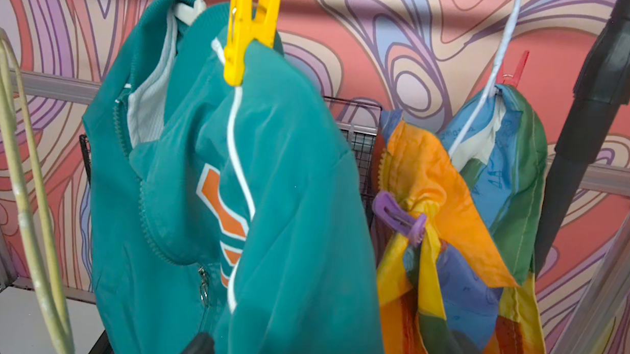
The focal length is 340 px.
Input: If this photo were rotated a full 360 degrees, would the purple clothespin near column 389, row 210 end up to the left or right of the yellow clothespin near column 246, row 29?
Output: Right
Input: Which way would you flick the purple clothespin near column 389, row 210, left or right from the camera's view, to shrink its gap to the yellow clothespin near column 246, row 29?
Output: Left
